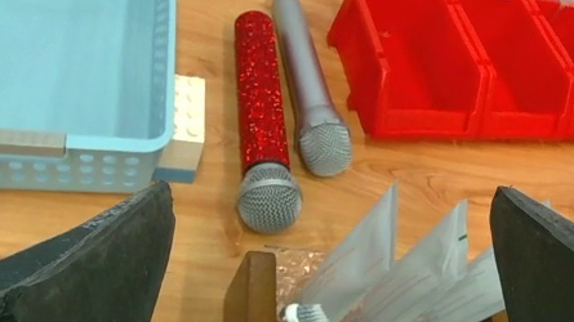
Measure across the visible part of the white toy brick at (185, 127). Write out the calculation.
Physical size ≈ 8.4 cm
Edge pixels: (174, 181), (197, 77)
Apparent size = √((197 − 174)² + (181 − 77)²) = 107 px
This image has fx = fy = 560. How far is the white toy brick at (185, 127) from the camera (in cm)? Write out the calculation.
Distance = focal length × physical size / apparent size = 560 × 8.4 / 107 = 44.0 cm
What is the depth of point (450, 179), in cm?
55.8
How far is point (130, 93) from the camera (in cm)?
48.2
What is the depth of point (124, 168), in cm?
39.2
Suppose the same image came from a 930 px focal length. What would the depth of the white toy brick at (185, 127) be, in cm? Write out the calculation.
Distance = focal length × physical size / apparent size = 930 × 8.4 / 107 = 73.0 cm
